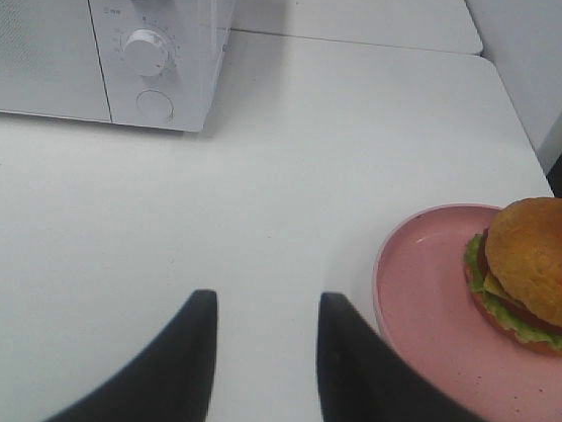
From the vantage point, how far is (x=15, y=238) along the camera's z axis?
0.40 m

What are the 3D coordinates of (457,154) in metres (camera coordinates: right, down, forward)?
(0.177, -0.057, 0.512)

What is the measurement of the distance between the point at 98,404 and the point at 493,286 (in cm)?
30.8

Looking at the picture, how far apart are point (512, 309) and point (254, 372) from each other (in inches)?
6.93

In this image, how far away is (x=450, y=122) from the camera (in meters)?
0.55

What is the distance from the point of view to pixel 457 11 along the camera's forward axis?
71.2cm

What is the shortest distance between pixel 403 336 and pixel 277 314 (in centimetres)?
29.7

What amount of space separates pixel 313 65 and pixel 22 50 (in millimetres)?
319

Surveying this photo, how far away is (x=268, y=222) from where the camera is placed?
17.23 inches

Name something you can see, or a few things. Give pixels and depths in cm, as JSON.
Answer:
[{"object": "round pink plate", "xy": [423, 294], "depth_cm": 38.3}, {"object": "burger", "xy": [540, 269], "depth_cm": 30.7}]

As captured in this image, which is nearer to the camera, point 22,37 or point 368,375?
point 368,375

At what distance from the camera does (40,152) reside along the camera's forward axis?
0.46m

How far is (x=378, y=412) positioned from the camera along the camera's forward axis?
87 millimetres

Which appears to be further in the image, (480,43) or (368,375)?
(480,43)

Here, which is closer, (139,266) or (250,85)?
(139,266)

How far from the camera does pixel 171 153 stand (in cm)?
48.1

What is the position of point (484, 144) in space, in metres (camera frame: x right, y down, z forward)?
(0.209, -0.069, 0.525)

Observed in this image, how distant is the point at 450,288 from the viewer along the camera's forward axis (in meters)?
0.39
